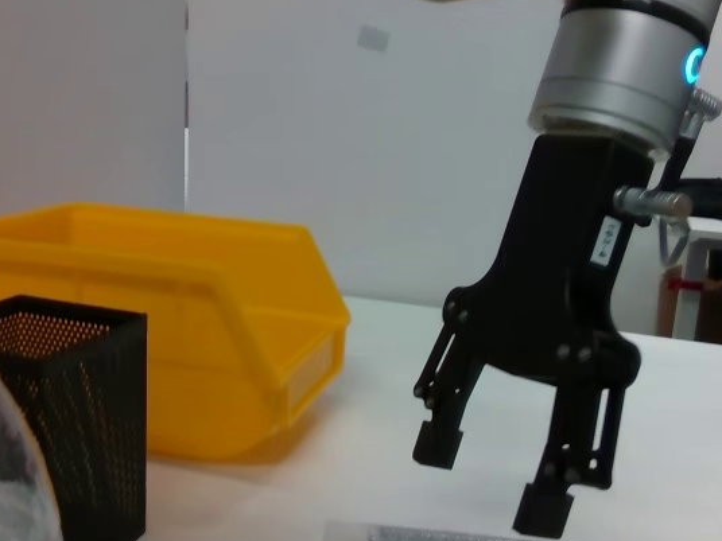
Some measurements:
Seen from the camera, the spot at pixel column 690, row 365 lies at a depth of 68 cm.
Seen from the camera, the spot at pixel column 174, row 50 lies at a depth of 83 cm.
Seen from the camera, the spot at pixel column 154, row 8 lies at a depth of 79 cm.
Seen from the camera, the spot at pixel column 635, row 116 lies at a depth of 31 cm.
